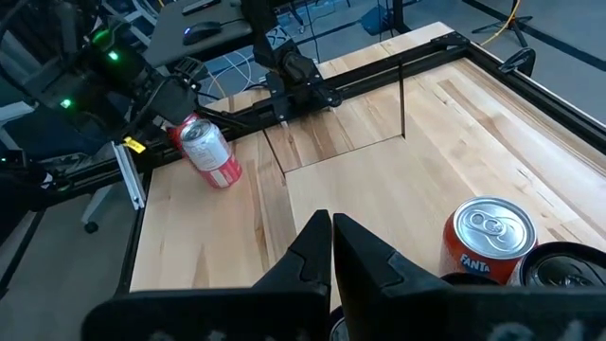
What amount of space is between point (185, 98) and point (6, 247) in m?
2.525

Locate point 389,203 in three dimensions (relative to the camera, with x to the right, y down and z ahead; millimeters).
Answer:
(108, 44, 411)

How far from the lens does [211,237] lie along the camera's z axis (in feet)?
1.660

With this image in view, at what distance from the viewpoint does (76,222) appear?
199.9 cm

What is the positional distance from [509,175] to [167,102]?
508mm

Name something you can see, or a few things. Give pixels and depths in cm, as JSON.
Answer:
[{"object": "red can", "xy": [210, 155], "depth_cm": 51.2}]

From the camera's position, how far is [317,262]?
68 millimetres

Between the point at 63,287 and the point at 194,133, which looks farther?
the point at 63,287

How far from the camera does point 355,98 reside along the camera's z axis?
66.5 centimetres

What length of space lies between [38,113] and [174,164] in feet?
4.091

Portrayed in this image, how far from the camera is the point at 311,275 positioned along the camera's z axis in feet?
0.207

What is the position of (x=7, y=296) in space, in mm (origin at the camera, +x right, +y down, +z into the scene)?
(-1700, 706, 1717)

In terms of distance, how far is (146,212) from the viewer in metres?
0.589

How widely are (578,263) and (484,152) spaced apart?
0.346 meters

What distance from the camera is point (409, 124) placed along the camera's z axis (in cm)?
56.6

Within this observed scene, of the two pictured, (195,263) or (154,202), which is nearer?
(195,263)

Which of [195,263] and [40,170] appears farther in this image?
[40,170]

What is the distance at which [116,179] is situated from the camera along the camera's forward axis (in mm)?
686
